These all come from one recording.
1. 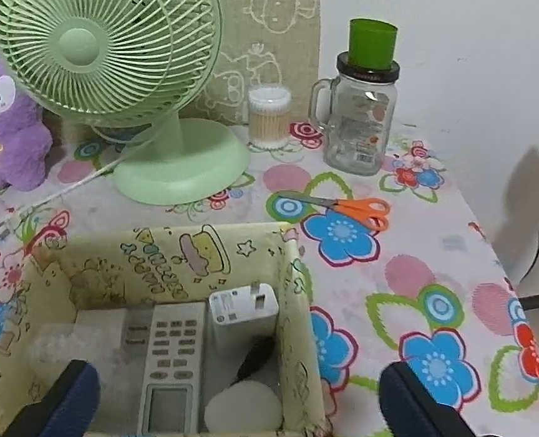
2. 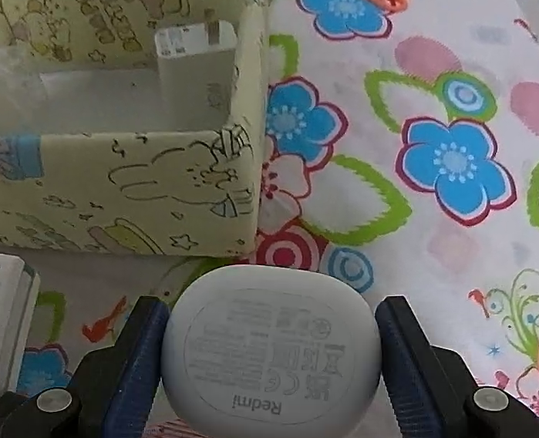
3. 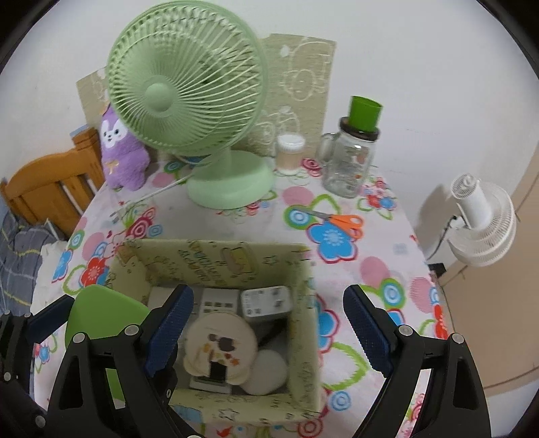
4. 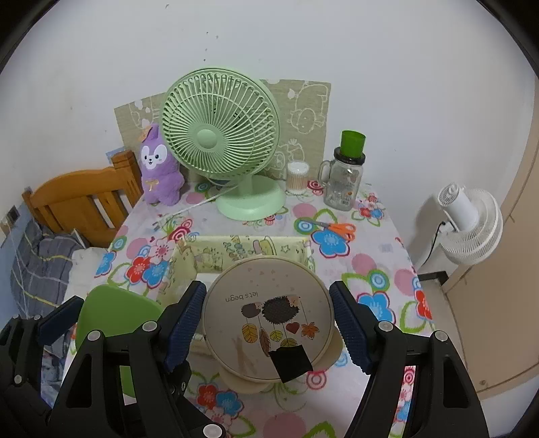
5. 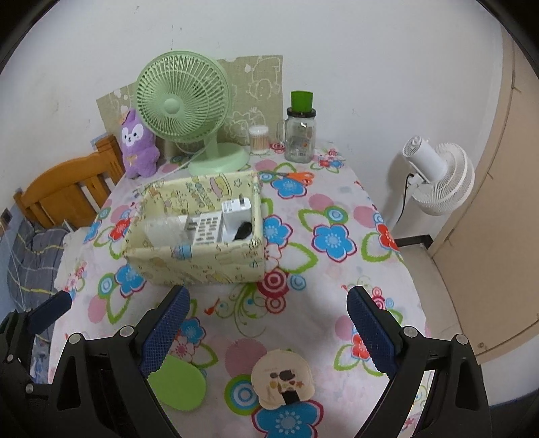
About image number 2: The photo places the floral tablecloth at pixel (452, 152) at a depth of 29.0 cm.
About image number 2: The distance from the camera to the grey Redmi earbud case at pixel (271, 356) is 10.2 cm.
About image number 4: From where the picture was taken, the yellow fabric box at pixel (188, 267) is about 31.1 cm away.
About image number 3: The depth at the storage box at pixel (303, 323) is 15.3 cm.
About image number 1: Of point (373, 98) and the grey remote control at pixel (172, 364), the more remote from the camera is point (373, 98).
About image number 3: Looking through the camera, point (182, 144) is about 22.7 cm away.
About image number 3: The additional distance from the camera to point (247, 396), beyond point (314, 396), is 4.0 cm.
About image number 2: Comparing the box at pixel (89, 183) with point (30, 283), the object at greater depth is the box at pixel (89, 183).
